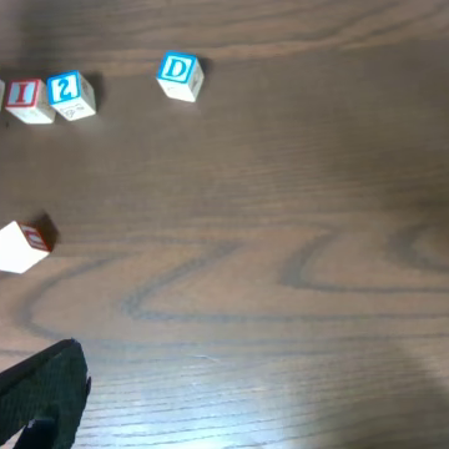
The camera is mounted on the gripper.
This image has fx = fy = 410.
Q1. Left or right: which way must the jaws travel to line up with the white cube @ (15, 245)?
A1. left

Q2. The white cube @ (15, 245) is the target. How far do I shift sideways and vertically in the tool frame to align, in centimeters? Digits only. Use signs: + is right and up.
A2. -22.0, -8.6

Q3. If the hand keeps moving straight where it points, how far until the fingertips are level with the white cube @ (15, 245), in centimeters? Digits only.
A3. 22.5

